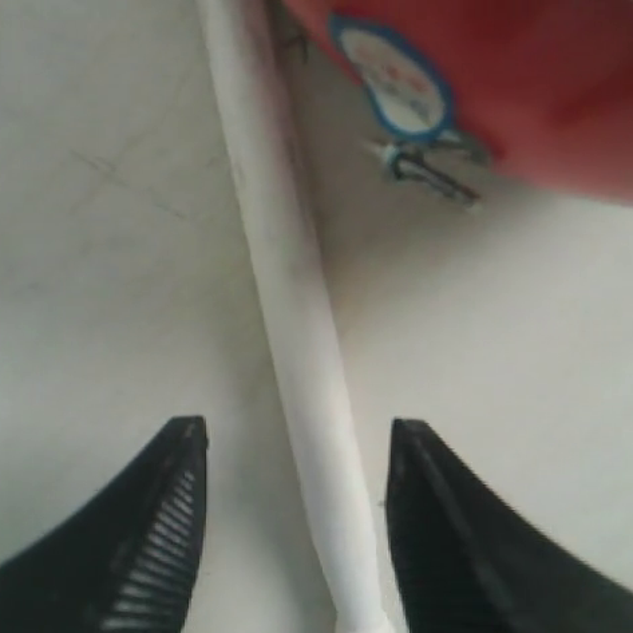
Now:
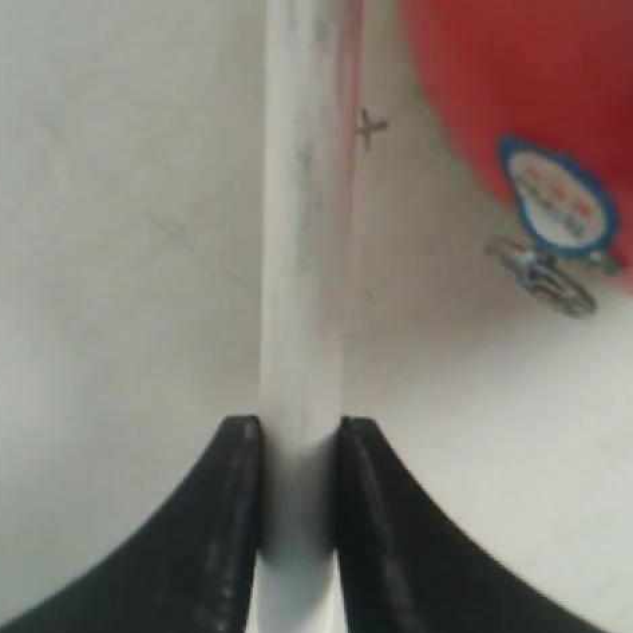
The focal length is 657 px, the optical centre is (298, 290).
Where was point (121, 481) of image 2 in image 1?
[90, 437]
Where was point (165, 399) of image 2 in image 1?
[123, 349]
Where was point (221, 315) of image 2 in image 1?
[170, 255]
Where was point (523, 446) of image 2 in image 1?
[506, 360]
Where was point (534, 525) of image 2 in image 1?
[526, 441]
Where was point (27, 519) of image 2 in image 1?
[0, 485]
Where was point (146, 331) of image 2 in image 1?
[93, 280]
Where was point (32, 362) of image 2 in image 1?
out of view
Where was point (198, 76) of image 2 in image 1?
out of view
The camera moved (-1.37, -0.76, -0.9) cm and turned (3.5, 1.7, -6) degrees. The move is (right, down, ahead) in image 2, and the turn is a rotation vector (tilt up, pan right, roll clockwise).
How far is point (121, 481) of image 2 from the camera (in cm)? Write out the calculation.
Same point in image 1: (90, 437)
Lens distortion: small
With the camera's turn undone = (90, 437) rotated by (-3.5, -1.7, 6) degrees = (48, 457)
Parallax in x = 48 − 121 = -73 px
Pixels from centre = 48 − 298 = -250 px
Depth = (focal length × move right − pixels from centre × move ahead) ÷ parallax = (657 × (-1.37) − (-250) × (-0.9)) ÷ (-73) = (-900.09 − 225) ÷ (-73) = -1125.09 ÷ (-73) = 15.4 cm
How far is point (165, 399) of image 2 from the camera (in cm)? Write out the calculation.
Same point in image 1: (123, 349)
Lens distortion: small
With the camera's turn undone = (123, 349) rotated by (-3.5, -1.7, 6) degrees = (93, 370)
Parallax in x = 93 − 165 = -72 px
Pixels from centre = 93 − 298 = -205 px
Depth = (focal length × move right − pixels from centre × move ahead) ÷ parallax = (657 × (-1.37) − (-205) × (-0.9)) ÷ (-72) = (-900.09 − 184.5) ÷ (-72) = -1084.59 ÷ (-72) = 15.1 cm
